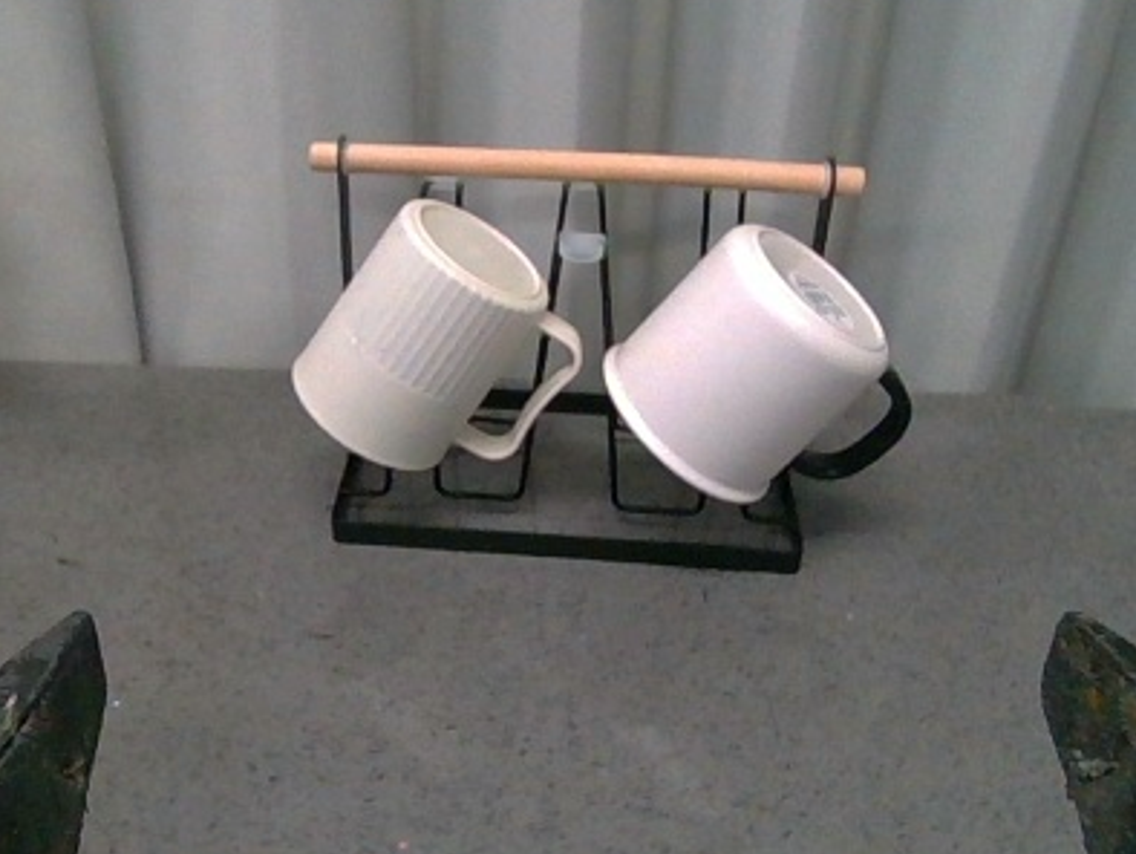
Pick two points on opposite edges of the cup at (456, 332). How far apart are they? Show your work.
True size ~ 11.3 cm
Edge pixels: (363, 453), (520, 251)
Apparent size = sqrt((520 - 363)**2 + (453 - 251)**2) = 256 px
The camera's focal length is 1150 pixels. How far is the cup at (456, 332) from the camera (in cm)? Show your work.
Distance from the camera = focal length * true size / apparent size = 1150 * 11.3 / 256 = 50.8 cm
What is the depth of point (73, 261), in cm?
66.5
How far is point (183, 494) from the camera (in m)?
0.588
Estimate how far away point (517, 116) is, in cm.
62.6
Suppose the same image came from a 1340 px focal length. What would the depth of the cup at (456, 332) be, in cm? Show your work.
Distance from the camera = focal length * true size / apparent size = 1340 * 11.3 / 256 = 59.1 cm
